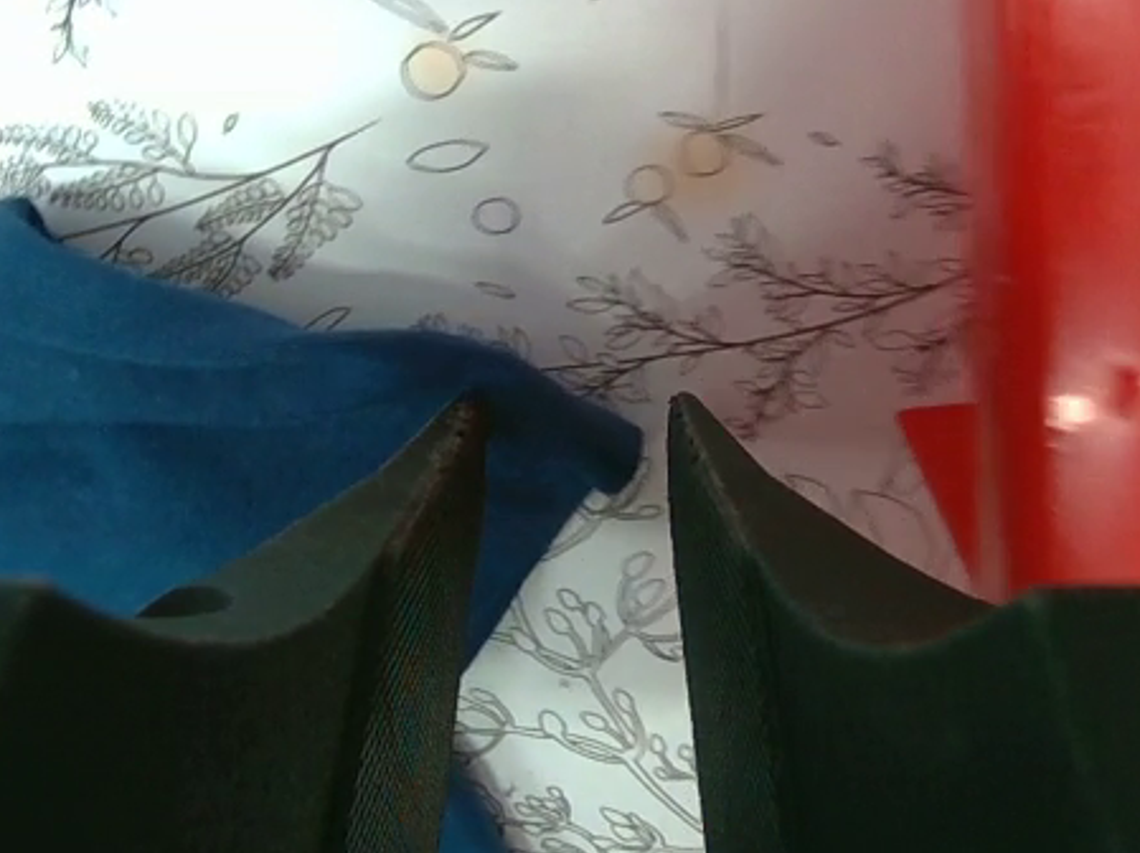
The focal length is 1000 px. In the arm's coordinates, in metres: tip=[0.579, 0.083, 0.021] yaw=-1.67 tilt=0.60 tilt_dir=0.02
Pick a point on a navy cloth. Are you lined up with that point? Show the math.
Navy cloth: pixel (82, 425)
Spot straight below the gripper: (574, 405)
Offset right in the picture ≈ -0.072 m
Offset up in the picture ≈ -0.001 m
Picture right, in the arm's axes = (cos(yaw), sin(yaw)) = (cos(-1.67), sin(-1.67)) = (-0.099, -0.995)
Picture up, in the arm's axes = (-sin(yaw), cos(yaw)) = (0.995, -0.099)
Move = offset right · picture right + offset up · picture up = -0.072 · (-0.099, -0.995) + (-0.001) · (0.995, -0.099) = (0.006, 0.072) m
New position = tip + move = (0.579, 0.083) + (0.006, 0.072) = (0.585, 0.155) m
Length of the move = √(0.006² + 0.072²) = 0.072 m
Lined up (within 0.02 m)? 0.072 ≥ 0.02, so no
